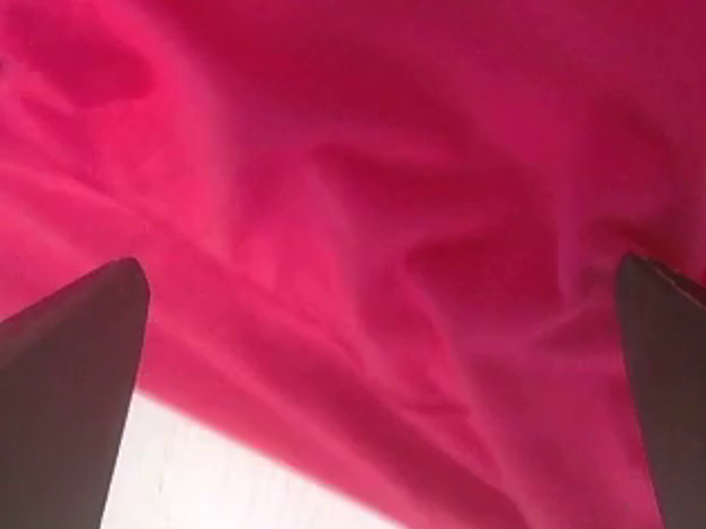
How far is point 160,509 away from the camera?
0.972ft

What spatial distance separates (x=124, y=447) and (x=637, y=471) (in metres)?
0.18

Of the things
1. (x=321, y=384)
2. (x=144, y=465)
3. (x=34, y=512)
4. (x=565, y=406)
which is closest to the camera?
(x=34, y=512)

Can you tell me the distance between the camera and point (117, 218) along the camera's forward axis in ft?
0.67

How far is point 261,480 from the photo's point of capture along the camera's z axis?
0.861ft

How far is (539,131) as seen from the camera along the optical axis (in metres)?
0.14

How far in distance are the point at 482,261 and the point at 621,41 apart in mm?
46

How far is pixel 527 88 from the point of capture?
0.459 feet

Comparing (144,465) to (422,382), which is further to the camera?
(144,465)

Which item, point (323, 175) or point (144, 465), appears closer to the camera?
point (323, 175)

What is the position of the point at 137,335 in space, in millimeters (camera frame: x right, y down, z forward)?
(-36, 12, 151)

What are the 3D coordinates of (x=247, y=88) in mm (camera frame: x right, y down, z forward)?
(-20, -33, 162)

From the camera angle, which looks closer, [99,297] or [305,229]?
[99,297]

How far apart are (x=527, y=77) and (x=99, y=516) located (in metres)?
0.10

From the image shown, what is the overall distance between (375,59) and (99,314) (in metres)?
0.06

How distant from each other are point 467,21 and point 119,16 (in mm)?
72

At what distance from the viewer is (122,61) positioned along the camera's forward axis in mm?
178

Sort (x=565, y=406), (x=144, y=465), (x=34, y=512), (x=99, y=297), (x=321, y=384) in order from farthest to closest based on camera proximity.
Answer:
1. (x=144, y=465)
2. (x=321, y=384)
3. (x=565, y=406)
4. (x=99, y=297)
5. (x=34, y=512)

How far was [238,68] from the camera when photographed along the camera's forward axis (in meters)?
0.16

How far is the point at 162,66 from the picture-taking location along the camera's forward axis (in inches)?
6.67

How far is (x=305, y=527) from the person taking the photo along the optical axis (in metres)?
0.27

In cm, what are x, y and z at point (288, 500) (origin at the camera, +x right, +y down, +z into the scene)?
(-1.9, 6.8, 26.2)

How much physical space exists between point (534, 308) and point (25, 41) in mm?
119
